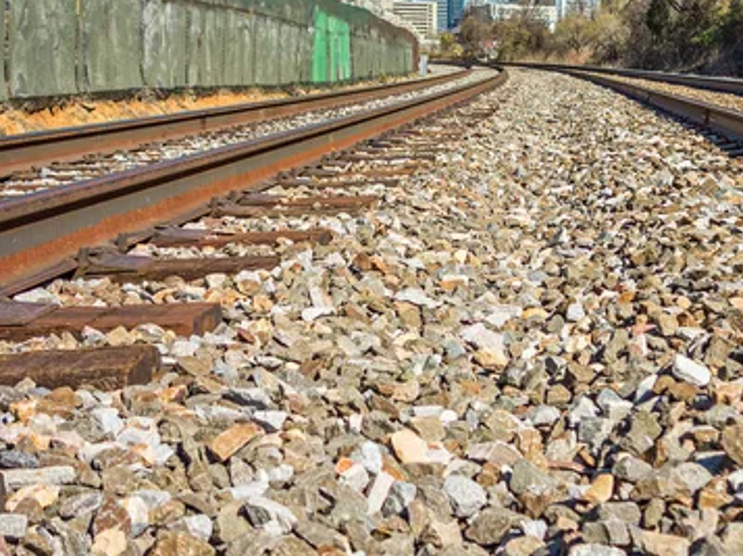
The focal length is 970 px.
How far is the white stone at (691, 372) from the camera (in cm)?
300.4
